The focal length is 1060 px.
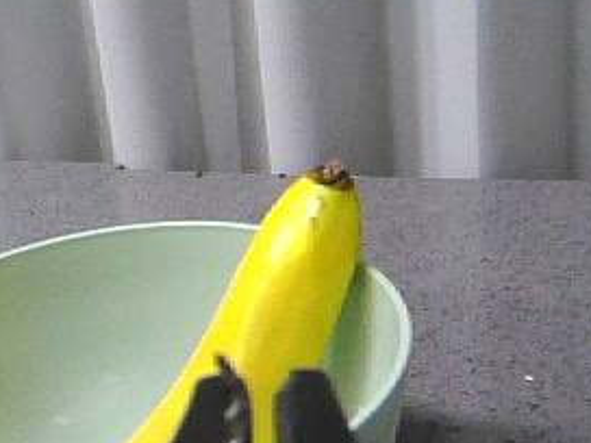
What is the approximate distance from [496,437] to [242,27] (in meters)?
0.421

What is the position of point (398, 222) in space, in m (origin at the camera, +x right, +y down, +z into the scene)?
(0.065, 0.000, 0.679)

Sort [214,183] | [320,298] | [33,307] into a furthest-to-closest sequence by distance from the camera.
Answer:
[214,183] → [33,307] → [320,298]

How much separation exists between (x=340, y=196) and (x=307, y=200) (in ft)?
0.039

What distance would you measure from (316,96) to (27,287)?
376mm

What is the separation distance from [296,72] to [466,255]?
0.704 ft

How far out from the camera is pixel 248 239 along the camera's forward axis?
1.438 feet

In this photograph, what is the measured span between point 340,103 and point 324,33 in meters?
0.054

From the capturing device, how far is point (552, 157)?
75.6cm

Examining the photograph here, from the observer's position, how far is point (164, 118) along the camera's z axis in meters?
0.826

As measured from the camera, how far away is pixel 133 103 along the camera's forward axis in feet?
2.698

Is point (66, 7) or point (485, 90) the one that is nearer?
point (485, 90)

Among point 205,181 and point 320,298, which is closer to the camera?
point 320,298

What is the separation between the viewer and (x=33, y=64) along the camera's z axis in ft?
2.773

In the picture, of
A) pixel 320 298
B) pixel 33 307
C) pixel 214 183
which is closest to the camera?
pixel 320 298

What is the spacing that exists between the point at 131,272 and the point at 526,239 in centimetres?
27.9

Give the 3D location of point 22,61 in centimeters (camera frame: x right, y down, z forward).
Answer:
(-22.0, -12.9, 84.5)

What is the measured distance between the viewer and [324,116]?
2.570 feet

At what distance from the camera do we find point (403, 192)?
2.384 feet

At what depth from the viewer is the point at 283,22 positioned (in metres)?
0.754

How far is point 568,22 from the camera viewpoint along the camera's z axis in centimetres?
71.9

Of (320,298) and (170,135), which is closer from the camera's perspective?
(320,298)

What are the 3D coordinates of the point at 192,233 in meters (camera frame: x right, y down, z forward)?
(-0.044, 0.005, 0.447)
